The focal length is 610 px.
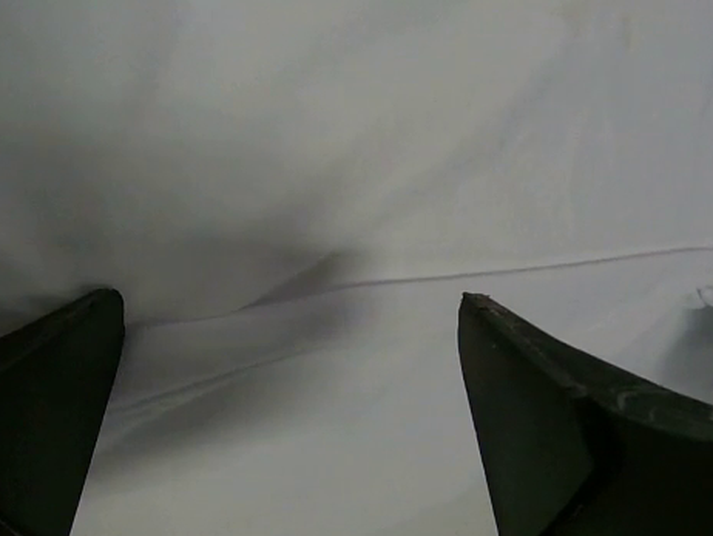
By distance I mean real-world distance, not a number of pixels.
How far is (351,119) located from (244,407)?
0.09 meters

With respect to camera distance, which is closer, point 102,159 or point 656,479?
point 656,479

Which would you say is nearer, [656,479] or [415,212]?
[656,479]

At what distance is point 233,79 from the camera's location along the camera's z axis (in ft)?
0.44

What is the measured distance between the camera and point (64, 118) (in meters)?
0.12

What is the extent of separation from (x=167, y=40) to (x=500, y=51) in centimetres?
9.9

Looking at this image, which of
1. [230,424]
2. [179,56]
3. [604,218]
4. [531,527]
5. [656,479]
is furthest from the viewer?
[604,218]

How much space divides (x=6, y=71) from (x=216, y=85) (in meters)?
0.04

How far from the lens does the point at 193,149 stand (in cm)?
13.8

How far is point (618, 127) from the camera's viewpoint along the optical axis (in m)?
0.23

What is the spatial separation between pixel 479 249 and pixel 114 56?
0.14 metres

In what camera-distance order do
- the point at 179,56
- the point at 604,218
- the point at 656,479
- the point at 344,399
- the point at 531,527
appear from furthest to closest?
the point at 604,218 > the point at 344,399 > the point at 179,56 > the point at 531,527 > the point at 656,479

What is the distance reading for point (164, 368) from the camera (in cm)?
16.4

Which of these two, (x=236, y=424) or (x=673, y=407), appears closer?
(x=673, y=407)

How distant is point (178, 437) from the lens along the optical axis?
0.18m

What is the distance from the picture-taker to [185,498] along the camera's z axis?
19.4 cm

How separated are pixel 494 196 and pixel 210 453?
0.409 feet

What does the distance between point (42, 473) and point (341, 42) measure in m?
0.11

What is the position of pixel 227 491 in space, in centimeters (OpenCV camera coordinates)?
(-4.4, 7.5, 20.4)

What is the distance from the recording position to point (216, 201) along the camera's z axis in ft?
0.49

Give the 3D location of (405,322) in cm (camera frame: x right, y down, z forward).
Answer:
(1.6, 1.8, 21.3)

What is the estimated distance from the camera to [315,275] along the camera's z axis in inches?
7.03

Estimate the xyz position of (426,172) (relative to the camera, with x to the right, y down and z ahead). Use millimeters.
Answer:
(21, -29, 184)
